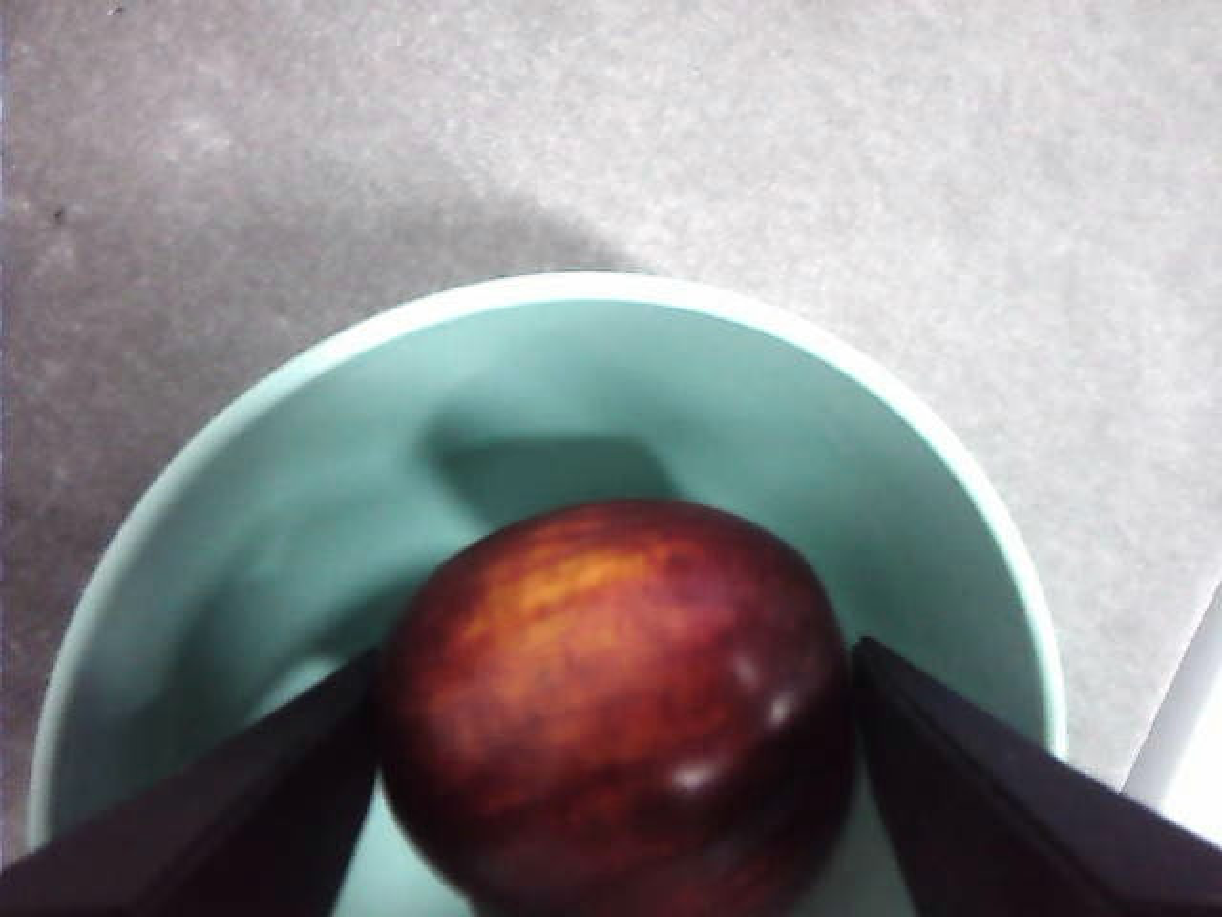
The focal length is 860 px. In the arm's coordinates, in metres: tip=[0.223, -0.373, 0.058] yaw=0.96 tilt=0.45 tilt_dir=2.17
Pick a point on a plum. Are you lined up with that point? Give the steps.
Plum: at (615, 705)
Where the gripper would land: (632, 667)
Gap right in the image ≈ -0.007 m
Gap up in the image ≈ 0.001 m
Image right, in the arm's axes = (cos(yaw), sin(yaw)) = (cos(0.96), sin(0.96)) = (0.574, 0.819)
Image up, in the arm's axes = (-sin(yaw), cos(yaw)) = (-0.819, 0.574)
Move = gap right × image right + gap up × image up = -0.007 × (0.574, 0.819) + 0.001 × (-0.819, 0.574) = (-0.005, -0.005) m
Target = tip + move = (0.223, -0.373) + (-0.005, -0.005) = (0.218, -0.378) m
Length of the move = √((-0.005)² + (-0.005)²) = 0.007 m
Lined up (within 0.02 m)? 0.007 < 0.02, so yes
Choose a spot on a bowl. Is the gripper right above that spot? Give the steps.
Bowl: at (575, 308)
Where the gripper would land: (632, 667)
Gap right in the image ≈ -0.010 m
Gap up in the image ≈ 0.046 m
Image right, in the arm's axes = (cos(yaw), sin(yaw)) = (cos(0.96), sin(0.96)) = (0.574, 0.819)
Image up, in the arm's axes = (-sin(yaw), cos(yaw)) = (-0.819, 0.574)
Move = gap right × image right + gap up × image up = -0.010 × (0.574, 0.819) + 0.046 × (-0.819, 0.574) = (-0.043, 0.018) m
Target = tip + move = (0.223, -0.373) + (-0.043, 0.018) = (0.180, -0.355) m
Length of the move = √((-0.043)² + 0.018²) = 0.047 m
Lined up (within 0.02 m)? 0.047 ≥ 0.02, so no
